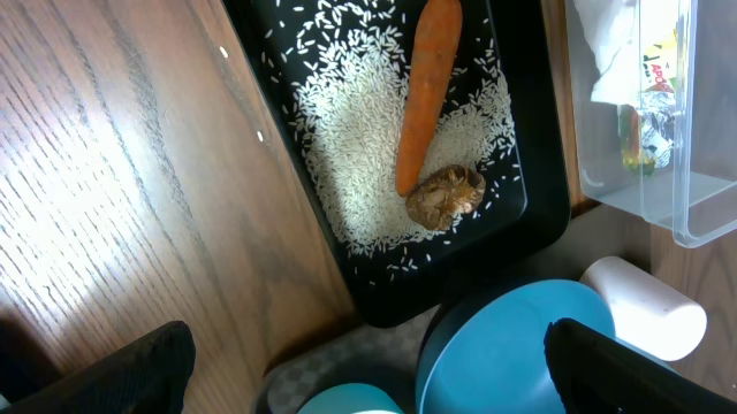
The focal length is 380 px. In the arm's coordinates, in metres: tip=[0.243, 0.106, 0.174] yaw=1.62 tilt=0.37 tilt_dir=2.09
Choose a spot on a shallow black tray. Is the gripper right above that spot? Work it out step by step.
Shallow black tray: at (521, 225)
Where the gripper would land: (284, 183)
Error right in the image ≈ 0.200 m
Error up in the image ≈ -0.050 m
Image right, in the arm's axes = (cos(yaw), sin(yaw)) = (cos(1.62), sin(1.62)) = (-0.049, 0.999)
Image up, in the arm's axes = (-sin(yaw), cos(yaw)) = (-0.999, -0.049)
Move = error right * image right + error up * image up = 0.200 * (-0.049, 0.999) + (-0.050) * (-0.999, -0.049) = (0.040, 0.202) m
Goal = tip + move = (0.243, 0.106) + (0.040, 0.202) = (0.283, 0.308) m
Length of the move = sqrt(0.040^2 + 0.202^2) = 0.206 m
Lined up (within 0.02 m)? 0.206 >= 0.02, so no
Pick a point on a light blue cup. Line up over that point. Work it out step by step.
Light blue cup: at (357, 396)
Where the gripper would land: (284, 183)
Error right in the image ≈ 0.044 m
Error up in the image ≈ -0.174 m
Image right, in the arm's axes = (cos(yaw), sin(yaw)) = (cos(1.62), sin(1.62)) = (-0.049, 0.999)
Image up, in the arm's axes = (-sin(yaw), cos(yaw)) = (-0.999, -0.049)
Move = error right * image right + error up * image up = 0.044 * (-0.049, 0.999) + (-0.174) * (-0.999, -0.049) = (0.172, 0.052) m
Goal = tip + move = (0.243, 0.106) + (0.172, 0.052) = (0.415, 0.158) m
Length of the move = sqrt(0.172^2 + 0.052^2) = 0.180 m
Lined up to begin with (within 0.02 m)? 0.180 >= 0.02, so no
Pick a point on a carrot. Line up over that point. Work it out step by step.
Carrot: at (441, 18)
Where the gripper would land: (284, 183)
Error right in the image ≈ 0.099 m
Error up in the image ≈ 0.106 m
Image right, in the arm's axes = (cos(yaw), sin(yaw)) = (cos(1.62), sin(1.62)) = (-0.049, 0.999)
Image up, in the arm's axes = (-sin(yaw), cos(yaw)) = (-0.999, -0.049)
Move = error right * image right + error up * image up = 0.099 * (-0.049, 0.999) + 0.106 * (-0.999, -0.049) = (-0.111, 0.094) m
Goal = tip + move = (0.243, 0.106) + (-0.111, 0.094) = (0.132, 0.200) m
Length of the move = sqrt((-0.111)^2 + 0.094^2) = 0.145 m
Lined up to begin with (within 0.02 m)? 0.145 >= 0.02, so no
